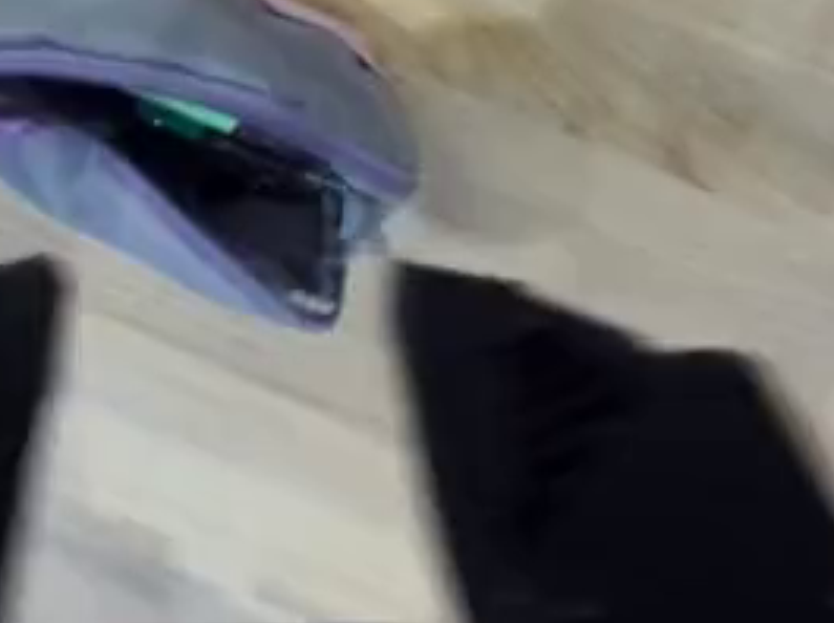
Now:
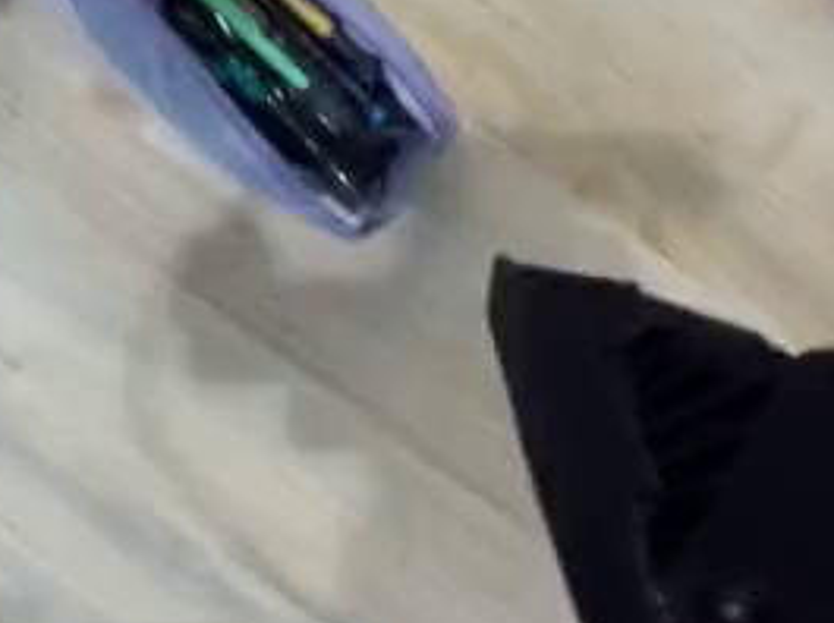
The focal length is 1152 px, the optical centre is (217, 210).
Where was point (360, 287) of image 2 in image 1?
hidden
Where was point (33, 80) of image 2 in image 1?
out of view
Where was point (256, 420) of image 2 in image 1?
[245, 451]
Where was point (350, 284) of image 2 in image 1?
hidden
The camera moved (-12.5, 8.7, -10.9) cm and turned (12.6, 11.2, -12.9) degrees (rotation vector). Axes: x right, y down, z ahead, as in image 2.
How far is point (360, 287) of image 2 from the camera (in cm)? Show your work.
Same point in image 1: hidden, so can't triangulate
Depth ~ 52.2 cm
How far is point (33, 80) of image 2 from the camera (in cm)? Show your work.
Same point in image 1: out of view, so can't triangulate
Depth ~ 52.6 cm
